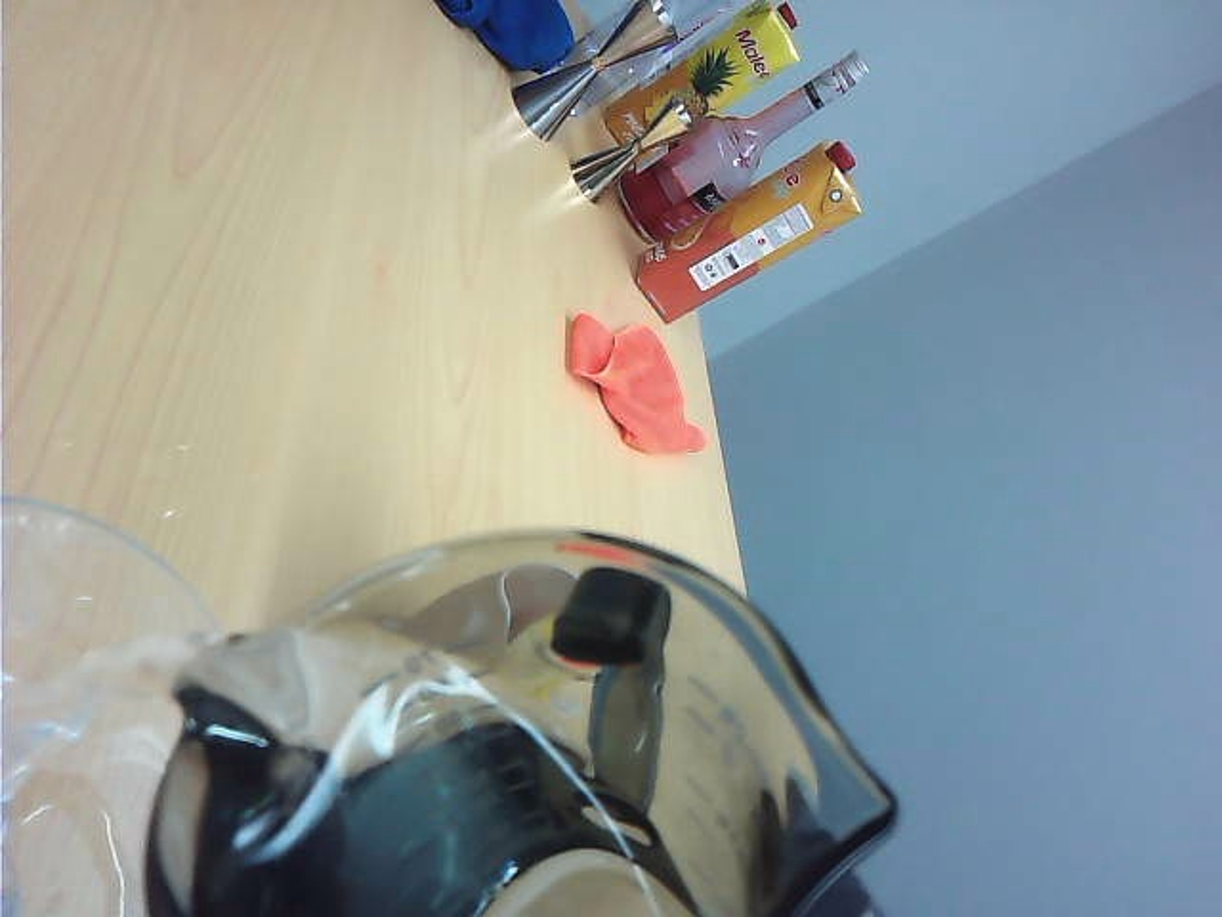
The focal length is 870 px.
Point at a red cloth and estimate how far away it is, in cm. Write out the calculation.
Position in the image: (631, 367)
Endpoints: (582, 314), (690, 452)
Span in pixels = sqrt((690 - 582)**2 + (452 - 314)**2) = 175 px
Real span ~ 16.6 cm
Distance from the camera = focal length * real span / span in pixels = 870 * 16.6 / 175 = 82.5 cm
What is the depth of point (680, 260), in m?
0.902
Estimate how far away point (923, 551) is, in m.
1.863
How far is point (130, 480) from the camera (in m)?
0.348
